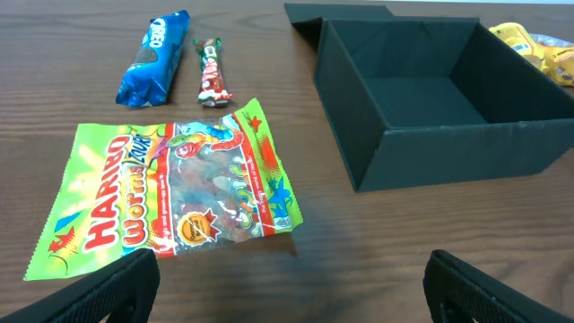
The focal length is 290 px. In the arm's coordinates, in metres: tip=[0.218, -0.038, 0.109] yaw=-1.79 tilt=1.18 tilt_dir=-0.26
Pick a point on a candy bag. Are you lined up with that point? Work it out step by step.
Candy bag: at (176, 188)
Going straight down, the gripper lands: below the image
Offset right in the image ≈ -0.079 m
Offset up in the image ≈ 0.098 m
Image right, in the arm's axes = (cos(yaw), sin(yaw)) = (cos(-1.79), sin(-1.79)) = (-0.217, -0.976)
Image up, in the arm's axes = (-sin(yaw), cos(yaw)) = (0.976, -0.217)
Move = offset right × image right + offset up × image up = -0.079 × (-0.217, -0.976) + 0.098 × (0.976, -0.217) = (0.113, 0.056) m
New position = tip + move = (0.218, -0.038) + (0.113, 0.056) = (0.331, 0.018) m
Length of the move = √(0.113² + 0.056²) = 0.126 m
Lined up (within 0.02 m)? 0.126 ≥ 0.02, so no
